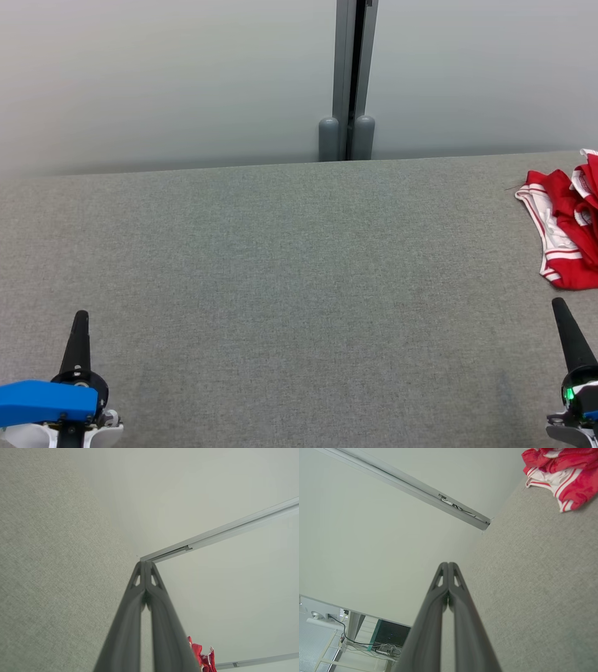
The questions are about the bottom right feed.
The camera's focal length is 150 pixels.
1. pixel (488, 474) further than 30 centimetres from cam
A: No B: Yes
B
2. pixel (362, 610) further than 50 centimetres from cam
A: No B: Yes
B
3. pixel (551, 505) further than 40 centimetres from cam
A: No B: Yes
A
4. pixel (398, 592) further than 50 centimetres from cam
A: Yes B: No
A
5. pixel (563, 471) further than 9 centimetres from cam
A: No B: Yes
B
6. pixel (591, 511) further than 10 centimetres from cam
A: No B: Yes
B
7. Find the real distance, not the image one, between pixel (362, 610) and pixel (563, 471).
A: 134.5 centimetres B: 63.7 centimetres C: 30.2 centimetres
A
